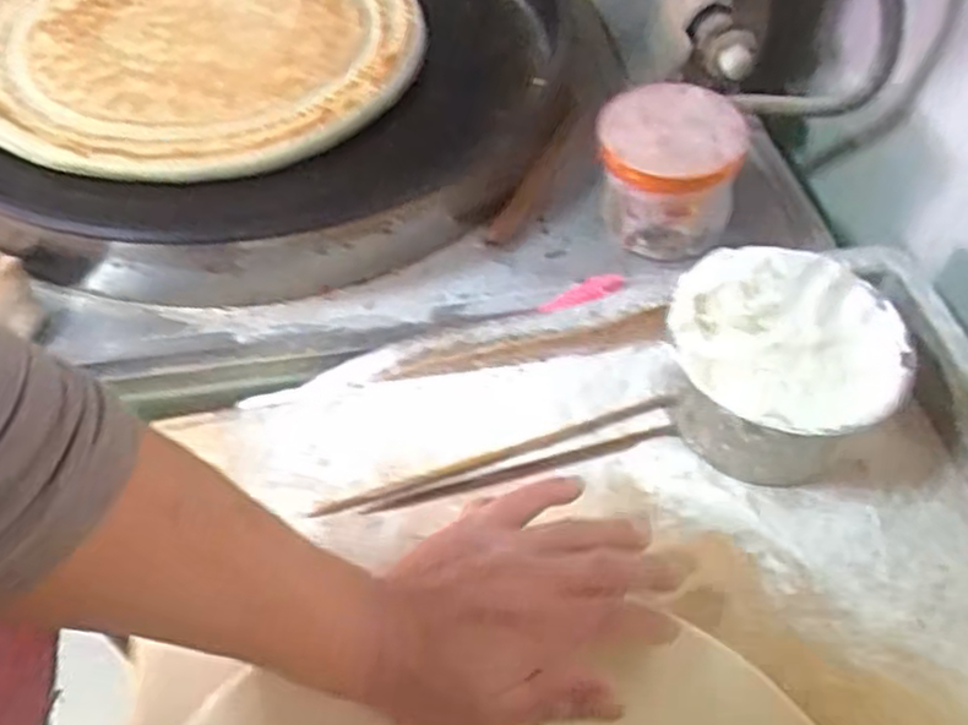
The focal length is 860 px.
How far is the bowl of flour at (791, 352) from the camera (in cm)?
50.8
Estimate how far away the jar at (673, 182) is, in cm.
61.1
